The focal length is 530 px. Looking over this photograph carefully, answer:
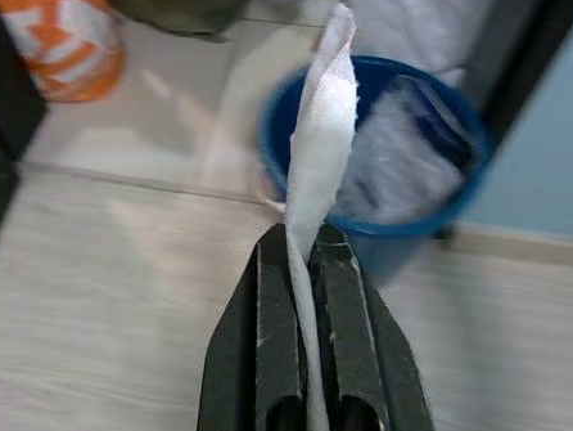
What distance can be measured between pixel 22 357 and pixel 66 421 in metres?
0.127

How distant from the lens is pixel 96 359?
81.3 cm

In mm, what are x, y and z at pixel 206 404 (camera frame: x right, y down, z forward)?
(-11, 25, 70)

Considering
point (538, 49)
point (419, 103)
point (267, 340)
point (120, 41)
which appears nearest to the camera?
point (267, 340)

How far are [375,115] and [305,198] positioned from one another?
757 millimetres

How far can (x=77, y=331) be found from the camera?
832 mm

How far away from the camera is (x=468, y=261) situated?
92.4 centimetres

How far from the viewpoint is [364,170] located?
0.843m

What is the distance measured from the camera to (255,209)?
0.961 metres

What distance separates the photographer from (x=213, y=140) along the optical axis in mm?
1041

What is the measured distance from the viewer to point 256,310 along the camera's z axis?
0.257 ft

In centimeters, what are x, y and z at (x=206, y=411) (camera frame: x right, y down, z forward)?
(-1.1, 2.5, 6.9)

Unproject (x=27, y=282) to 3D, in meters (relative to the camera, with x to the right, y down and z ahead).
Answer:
(-0.440, 0.114, 0.867)

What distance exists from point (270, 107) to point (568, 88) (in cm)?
36.9

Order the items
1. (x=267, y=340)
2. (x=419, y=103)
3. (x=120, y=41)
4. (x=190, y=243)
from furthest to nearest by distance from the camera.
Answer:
(x=120, y=41)
(x=190, y=243)
(x=419, y=103)
(x=267, y=340)

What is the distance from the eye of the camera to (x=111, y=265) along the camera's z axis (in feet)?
2.914

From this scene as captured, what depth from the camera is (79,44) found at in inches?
37.13

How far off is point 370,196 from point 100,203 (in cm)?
49.1

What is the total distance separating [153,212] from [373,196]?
0.397m

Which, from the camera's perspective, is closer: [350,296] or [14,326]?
[350,296]

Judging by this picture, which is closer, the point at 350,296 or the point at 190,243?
the point at 350,296

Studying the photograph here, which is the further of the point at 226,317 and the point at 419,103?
the point at 419,103

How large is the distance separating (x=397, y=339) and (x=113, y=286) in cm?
85.9
